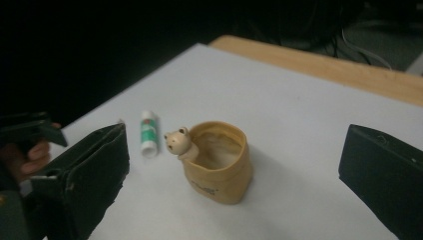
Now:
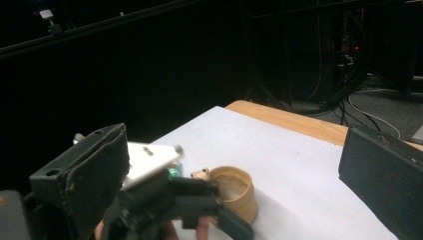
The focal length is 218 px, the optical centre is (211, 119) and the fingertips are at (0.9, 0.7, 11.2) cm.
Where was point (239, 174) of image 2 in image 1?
[230, 131]
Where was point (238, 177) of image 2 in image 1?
[228, 135]
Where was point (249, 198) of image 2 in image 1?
[244, 163]
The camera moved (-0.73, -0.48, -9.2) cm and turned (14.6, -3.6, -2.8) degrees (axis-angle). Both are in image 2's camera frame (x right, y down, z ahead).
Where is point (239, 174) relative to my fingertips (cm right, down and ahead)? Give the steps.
In image 1: (230, 131)
Lens distortion: small
With the camera's turn undone = (230, 131) rotated by (-14.6, 3.6, 2.8) degrees = (243, 190)
Shift in y = 190 - 174 = 16 px
Pixels from centre = 190 - 119 = 71 px
Depth = (focal length * move down - pixels from centre * move ahead) / shift = (218 * (-0.48) - 71 * (-9.2)) / 16 = (-104.64 - (-653.2)) / 16 = 548.56 / 16 = 34.3 cm
Right of the camera = (x - centre x) * depth / focal length = (239 - 211) * 34.3 / 218 = 4.4 cm
Down from the camera = (y - centre y) * depth / focal length = (174 - 119) * 34.3 / 218 = 8.7 cm
Offset = (right, down, depth) - fingertips = (4.4, 8.7, 34.3) - (0.9, 0.7, 11.2) = (3.5, 8.0, 23.1) cm
Between the fingers? no
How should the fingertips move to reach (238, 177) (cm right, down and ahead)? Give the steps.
In image 1: (228, 135)
Lens distortion: small
With the camera's turn undone = (228, 135) rotated by (-14.6, 3.6, 2.8) degrees = (241, 195)
Shift in y = 195 - 177 = 18 px
Pixels from centre = 195 - 119 = 76 px
Depth = (focal length * move down - pixels from centre * move ahead) / shift = (218 * (-0.48) - 76 * (-9.2)) / 18 = (-104.64 - (-699.2)) / 18 = 594.56 / 18 = 33.0 cm
Right of the camera = (x - centre x) * depth / focal length = (238 - 211) * 33.0 / 218 = 4.1 cm
Down from the camera = (y - centre y) * depth / focal length = (177 - 119) * 33.0 / 218 = 8.8 cm
Offset = (right, down, depth) - fingertips = (4.1, 8.8, 33.0) - (0.9, 0.7, 11.2) = (3.2, 8.1, 21.8) cm
Between the fingers? no
